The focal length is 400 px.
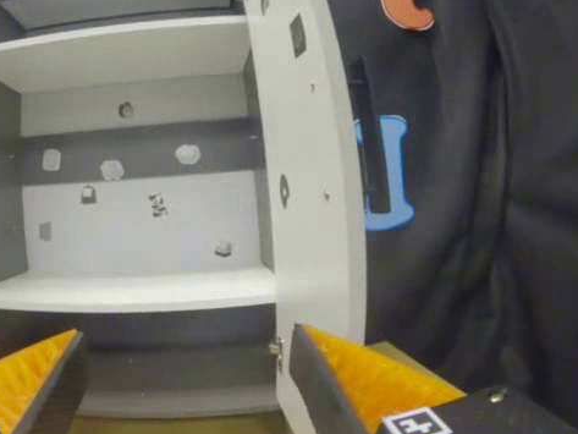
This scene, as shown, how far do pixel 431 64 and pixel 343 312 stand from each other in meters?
0.934

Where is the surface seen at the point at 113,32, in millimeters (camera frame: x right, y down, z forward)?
(-252, -316, 482)

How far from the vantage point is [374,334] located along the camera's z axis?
1.043 m

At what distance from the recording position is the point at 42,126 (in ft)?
2.343

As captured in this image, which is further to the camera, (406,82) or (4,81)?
(406,82)

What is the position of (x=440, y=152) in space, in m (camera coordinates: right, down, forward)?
(0.412, -0.178, 0.980)

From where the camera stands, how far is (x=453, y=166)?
0.981m

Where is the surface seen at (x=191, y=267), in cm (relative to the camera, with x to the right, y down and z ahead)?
(-20.1, 12.3, 80.2)

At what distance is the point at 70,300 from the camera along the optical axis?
48.9 cm

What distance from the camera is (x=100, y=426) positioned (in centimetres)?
60.1

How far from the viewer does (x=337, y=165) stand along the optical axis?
286 mm

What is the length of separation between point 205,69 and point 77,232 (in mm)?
487

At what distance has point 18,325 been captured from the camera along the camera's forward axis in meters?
0.600

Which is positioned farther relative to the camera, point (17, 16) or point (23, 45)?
point (17, 16)

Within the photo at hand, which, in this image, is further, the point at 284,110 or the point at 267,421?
the point at 267,421

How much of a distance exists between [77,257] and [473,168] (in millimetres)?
1018

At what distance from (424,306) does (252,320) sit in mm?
512

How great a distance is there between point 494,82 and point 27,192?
126.9 centimetres

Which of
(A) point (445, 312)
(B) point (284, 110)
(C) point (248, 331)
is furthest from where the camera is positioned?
(A) point (445, 312)

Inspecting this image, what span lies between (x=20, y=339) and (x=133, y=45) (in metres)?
0.666

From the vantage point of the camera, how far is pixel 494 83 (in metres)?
0.972

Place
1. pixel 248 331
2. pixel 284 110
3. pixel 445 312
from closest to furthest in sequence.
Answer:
pixel 284 110, pixel 248 331, pixel 445 312

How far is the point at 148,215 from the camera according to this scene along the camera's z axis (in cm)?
78.3
